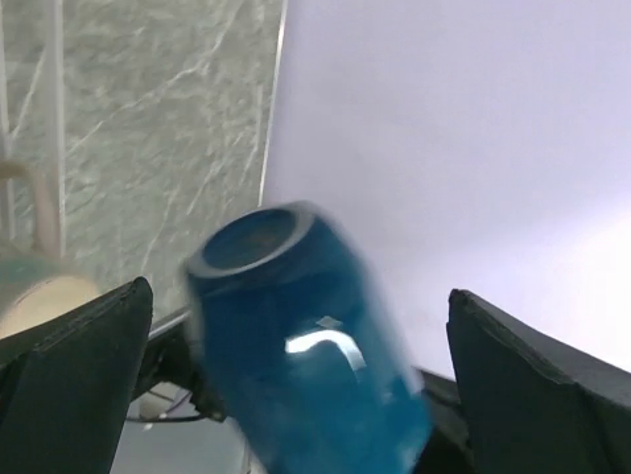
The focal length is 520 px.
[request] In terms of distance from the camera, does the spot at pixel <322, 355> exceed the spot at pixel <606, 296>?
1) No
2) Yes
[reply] 1
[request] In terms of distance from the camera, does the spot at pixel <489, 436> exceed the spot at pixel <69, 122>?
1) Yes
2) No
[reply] 2
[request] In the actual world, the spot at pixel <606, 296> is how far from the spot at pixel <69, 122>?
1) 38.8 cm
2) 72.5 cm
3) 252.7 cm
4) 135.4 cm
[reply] 2
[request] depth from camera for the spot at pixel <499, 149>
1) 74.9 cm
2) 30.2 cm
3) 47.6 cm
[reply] 1
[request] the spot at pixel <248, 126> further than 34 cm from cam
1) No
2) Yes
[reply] 2
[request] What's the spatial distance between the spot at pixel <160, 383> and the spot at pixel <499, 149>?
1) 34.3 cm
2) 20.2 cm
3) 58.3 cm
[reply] 3
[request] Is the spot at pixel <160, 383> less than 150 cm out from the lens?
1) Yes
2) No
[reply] 1
